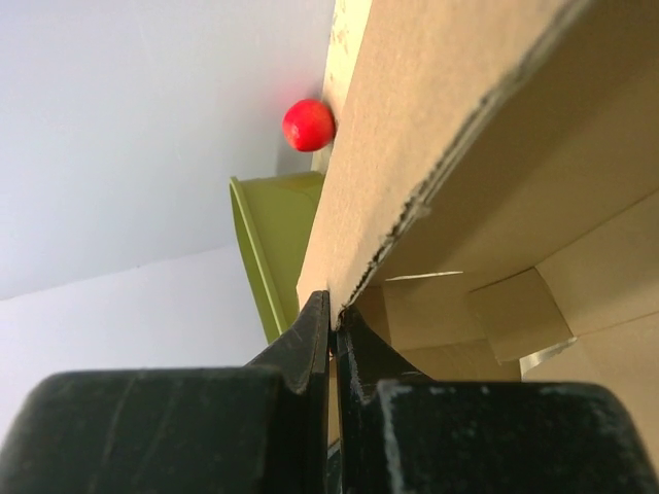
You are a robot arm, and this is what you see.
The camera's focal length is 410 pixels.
distance from camera to the surface at column 601, row 243: 244 millimeters.
the surface at column 166, row 366 depth (from camera): 814 millimeters.
the surface at column 619, row 373 distance from lens: 253 millimeters.
viewer distance to the surface at column 8, row 341: 781 millimeters.
